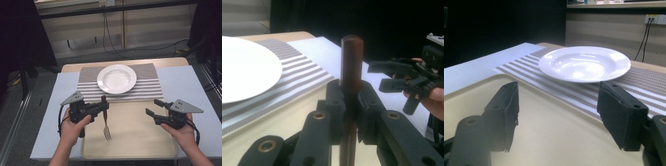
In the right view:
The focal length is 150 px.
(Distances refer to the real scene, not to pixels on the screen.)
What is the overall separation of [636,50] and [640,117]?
1481 millimetres

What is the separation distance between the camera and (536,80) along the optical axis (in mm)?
363

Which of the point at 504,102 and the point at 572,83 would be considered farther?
the point at 572,83

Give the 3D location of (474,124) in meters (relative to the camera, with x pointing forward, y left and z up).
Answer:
(0.059, 0.033, -0.017)

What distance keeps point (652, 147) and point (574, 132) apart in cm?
16.1

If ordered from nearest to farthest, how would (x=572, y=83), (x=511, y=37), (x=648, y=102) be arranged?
(x=648, y=102), (x=572, y=83), (x=511, y=37)

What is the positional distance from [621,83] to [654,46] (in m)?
1.196

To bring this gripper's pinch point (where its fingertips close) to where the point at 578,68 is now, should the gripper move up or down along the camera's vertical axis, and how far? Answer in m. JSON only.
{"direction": "up", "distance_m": 0.045}

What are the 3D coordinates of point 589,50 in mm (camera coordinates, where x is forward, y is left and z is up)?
(437, -97, 94)

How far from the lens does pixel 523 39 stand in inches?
39.22

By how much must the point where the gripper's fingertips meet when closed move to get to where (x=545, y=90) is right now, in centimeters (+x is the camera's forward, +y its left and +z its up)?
(21.0, 2.3, -0.7)

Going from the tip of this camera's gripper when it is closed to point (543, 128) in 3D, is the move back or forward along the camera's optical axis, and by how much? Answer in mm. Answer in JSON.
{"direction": "forward", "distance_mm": 115}

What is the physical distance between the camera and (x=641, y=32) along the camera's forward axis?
1.286 meters

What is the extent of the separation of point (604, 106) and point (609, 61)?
314 millimetres

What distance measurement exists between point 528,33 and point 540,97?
2.725 feet

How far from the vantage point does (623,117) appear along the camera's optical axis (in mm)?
76

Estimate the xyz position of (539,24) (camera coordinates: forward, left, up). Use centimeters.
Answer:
(108.2, 11.4, 42.4)

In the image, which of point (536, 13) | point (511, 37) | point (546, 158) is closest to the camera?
point (546, 158)

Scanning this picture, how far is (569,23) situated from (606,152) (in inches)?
63.83

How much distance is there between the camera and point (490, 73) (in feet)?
1.344

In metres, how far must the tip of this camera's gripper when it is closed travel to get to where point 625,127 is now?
0.052

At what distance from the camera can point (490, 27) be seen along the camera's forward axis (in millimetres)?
783

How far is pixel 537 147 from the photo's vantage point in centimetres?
20.0

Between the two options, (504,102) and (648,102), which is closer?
(504,102)

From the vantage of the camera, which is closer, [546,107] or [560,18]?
[546,107]

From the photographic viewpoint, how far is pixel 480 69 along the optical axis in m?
0.434

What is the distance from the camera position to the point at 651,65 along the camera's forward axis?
0.450 meters
